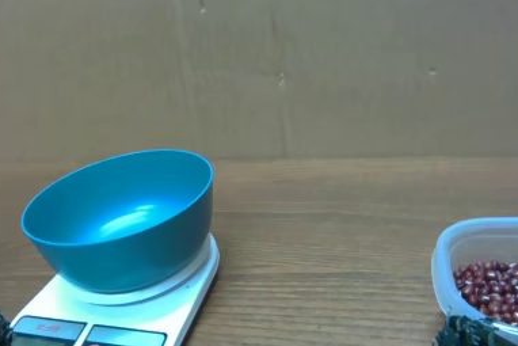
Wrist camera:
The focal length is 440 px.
Width-wise, the blue bowl comes in at 5 inches.
The direct distance between the white scale located at [98, 341] and the blue bowl located at [115, 224] works out to 6 inches.
Of the white scale and the blue bowl, the more distant from the viewpoint is the blue bowl.
